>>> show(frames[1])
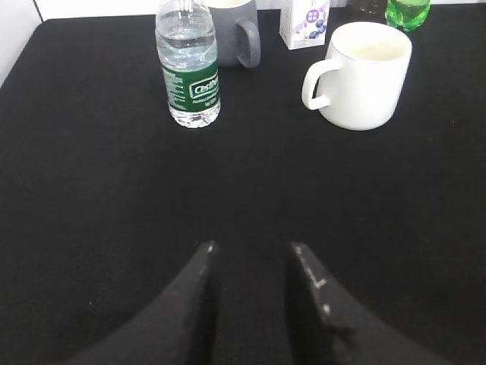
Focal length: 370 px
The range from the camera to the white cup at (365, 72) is 369 millimetres.
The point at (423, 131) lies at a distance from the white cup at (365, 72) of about 104 millimetres.
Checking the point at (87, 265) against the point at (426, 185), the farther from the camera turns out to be the point at (426, 185).
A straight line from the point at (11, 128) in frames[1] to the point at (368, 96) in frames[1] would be 384 millimetres long.
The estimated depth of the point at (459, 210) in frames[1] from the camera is 342 millimetres.
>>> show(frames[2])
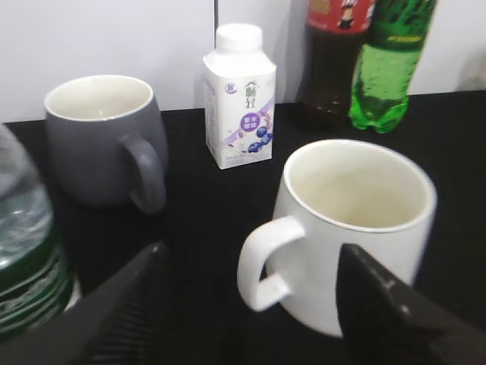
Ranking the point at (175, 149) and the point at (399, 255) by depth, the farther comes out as the point at (175, 149).
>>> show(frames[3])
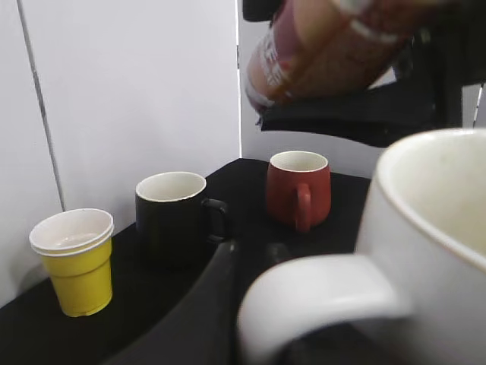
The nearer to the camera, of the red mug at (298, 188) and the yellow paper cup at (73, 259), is the yellow paper cup.
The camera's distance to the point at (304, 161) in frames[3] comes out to 520 millimetres.
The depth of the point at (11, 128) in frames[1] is 412 millimetres.
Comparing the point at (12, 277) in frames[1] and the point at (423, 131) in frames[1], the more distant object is the point at (423, 131) in frames[1].
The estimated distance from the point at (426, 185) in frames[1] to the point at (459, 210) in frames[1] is 35 millimetres.
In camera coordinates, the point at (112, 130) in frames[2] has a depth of 259 millimetres.
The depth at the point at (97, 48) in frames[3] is 428 millimetres.
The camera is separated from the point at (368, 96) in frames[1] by 384 millimetres.
